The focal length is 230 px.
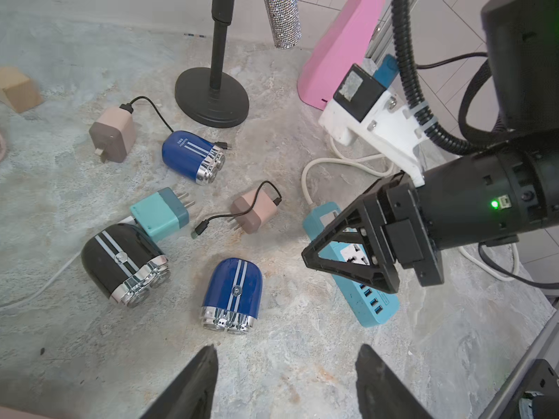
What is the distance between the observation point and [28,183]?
242 mm

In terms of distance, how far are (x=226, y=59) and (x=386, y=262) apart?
0.44 m

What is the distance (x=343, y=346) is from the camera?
0.27 meters

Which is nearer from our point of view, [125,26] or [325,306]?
[325,306]

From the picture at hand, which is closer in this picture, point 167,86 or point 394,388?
point 394,388

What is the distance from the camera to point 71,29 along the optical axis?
0.35 meters

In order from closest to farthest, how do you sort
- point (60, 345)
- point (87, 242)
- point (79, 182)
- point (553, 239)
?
1. point (60, 345)
2. point (87, 242)
3. point (79, 182)
4. point (553, 239)

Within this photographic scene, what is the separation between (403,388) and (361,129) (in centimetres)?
16.7

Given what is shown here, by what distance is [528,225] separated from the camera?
0.460 ft

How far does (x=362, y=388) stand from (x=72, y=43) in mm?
491

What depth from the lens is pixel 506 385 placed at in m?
0.32

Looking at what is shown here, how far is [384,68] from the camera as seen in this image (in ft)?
0.59

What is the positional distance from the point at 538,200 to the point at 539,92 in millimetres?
57

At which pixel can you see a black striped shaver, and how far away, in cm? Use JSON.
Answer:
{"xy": [122, 259], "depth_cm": 21.8}

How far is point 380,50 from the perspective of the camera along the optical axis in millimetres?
683

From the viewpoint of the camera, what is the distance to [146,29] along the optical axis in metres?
0.42

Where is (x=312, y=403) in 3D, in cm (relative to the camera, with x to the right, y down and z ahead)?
(3.4, 18.5, 23.0)

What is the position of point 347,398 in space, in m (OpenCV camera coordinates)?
(0.074, 0.191, 0.242)
